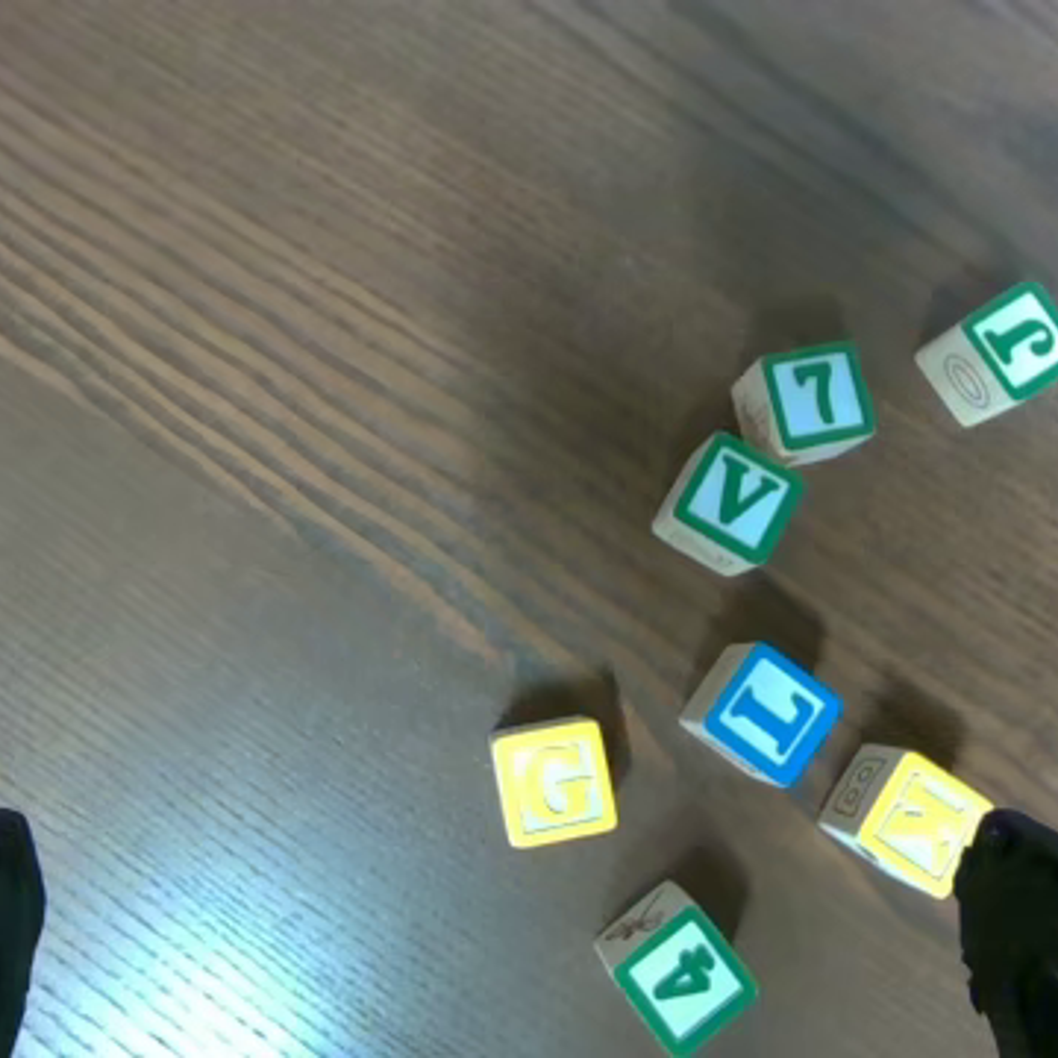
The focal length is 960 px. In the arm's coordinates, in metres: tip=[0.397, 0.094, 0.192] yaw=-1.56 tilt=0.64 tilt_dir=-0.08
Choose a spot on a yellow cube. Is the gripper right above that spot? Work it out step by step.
Yellow cube: at (548, 753)
Where the gripper would land: (447, 756)
Offset right in the picture ~ 0.027 m
Offset up in the picture ~ 0.003 m
Picture right, in the arm's axes = (cos(yaw), sin(yaw)) = (cos(-1.56), sin(-1.56)) = (0.011, -1.000)
Picture up, in the arm's axes = (-sin(yaw), cos(yaw)) = (1.000, 0.011)
Move = offset right * picture right + offset up * picture up = 0.027 * (0.011, -1.000) + 0.003 * (1.000, 0.011) = (0.003, -0.027) m
Target = tip + move = (0.397, 0.094) + (0.003, -0.027) = (0.400, 0.067) m
Distance to move = sqrt(0.003**2 + (-0.027)**2) = 0.027 m
Lined up (within 0.02 m)? 0.027 >= 0.02, so no
